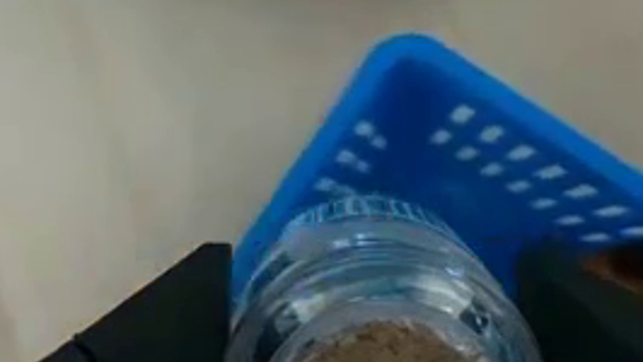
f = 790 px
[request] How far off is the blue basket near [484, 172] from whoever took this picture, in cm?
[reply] about 17.1 cm
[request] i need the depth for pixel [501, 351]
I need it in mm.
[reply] about 84 mm
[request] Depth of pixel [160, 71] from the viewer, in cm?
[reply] about 20.6 cm
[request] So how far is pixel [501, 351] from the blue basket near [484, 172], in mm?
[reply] about 91 mm
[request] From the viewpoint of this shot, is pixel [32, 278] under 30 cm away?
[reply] yes
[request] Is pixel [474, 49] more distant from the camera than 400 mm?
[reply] no
